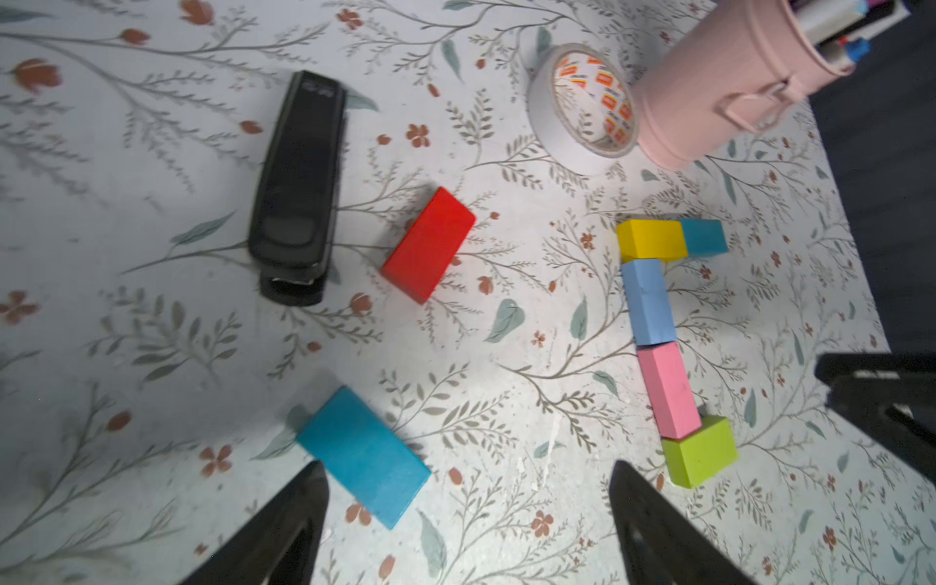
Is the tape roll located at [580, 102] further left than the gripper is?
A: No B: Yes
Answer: A
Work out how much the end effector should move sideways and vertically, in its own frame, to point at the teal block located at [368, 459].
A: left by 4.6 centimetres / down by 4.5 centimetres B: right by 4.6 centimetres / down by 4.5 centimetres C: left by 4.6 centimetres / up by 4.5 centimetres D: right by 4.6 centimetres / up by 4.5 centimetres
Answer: A
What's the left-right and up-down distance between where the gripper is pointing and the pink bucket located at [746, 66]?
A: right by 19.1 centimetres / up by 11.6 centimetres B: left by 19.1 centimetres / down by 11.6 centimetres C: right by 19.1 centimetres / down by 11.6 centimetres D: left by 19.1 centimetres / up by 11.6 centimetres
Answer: A
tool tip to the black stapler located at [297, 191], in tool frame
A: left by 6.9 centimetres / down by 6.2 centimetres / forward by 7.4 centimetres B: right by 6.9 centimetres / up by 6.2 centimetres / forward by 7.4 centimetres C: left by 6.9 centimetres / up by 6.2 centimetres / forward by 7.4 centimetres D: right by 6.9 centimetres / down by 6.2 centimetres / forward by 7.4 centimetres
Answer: C
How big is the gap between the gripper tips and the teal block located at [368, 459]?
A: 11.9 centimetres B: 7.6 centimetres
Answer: B
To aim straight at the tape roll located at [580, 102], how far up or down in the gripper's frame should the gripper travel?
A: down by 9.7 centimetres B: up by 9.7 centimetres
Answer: B
